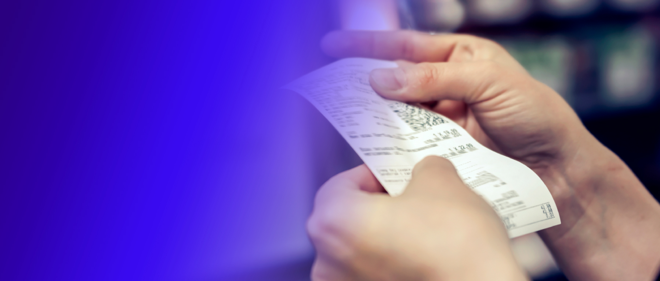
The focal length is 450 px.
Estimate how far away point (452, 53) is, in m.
0.319
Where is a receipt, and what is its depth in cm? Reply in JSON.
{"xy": [421, 139], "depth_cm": 22.1}
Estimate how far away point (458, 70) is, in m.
0.252
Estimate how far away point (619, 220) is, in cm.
27.5
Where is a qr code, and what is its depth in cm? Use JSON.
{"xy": [416, 115], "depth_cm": 24.1}
